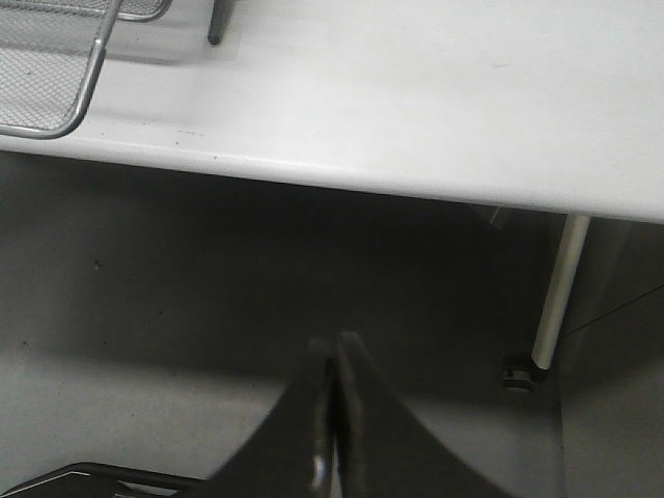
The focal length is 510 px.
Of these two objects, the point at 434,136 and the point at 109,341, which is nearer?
the point at 434,136

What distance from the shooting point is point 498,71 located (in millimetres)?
422

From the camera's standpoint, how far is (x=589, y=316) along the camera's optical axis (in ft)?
2.601

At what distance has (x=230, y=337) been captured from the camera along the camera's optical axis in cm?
98.1

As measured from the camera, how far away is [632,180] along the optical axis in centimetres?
38.2

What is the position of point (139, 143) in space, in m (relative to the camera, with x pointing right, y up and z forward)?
(-0.146, 0.070, 0.380)

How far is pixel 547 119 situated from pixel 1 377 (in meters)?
1.000

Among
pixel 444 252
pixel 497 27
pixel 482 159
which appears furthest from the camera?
pixel 444 252

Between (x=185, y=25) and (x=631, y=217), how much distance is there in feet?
1.267

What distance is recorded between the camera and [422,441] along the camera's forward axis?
0.237 ft

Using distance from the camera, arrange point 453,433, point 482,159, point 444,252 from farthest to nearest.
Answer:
point 444,252
point 453,433
point 482,159

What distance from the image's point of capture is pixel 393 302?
102.1 cm

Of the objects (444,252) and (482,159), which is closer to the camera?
(482,159)

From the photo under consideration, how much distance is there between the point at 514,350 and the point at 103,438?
77.3cm

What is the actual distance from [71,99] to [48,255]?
74.6 cm

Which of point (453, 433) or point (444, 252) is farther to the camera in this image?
point (444, 252)

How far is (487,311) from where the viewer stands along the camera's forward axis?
102.0 cm

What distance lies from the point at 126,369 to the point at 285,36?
0.749 meters

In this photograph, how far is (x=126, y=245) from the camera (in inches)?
40.97

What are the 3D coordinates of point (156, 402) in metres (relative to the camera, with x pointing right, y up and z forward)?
(-0.328, -0.298, 0.932)

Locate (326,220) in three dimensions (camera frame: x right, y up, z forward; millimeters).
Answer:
(-21, 38, 1083)

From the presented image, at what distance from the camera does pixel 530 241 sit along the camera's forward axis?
1086mm

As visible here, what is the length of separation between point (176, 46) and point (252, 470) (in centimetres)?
41.9
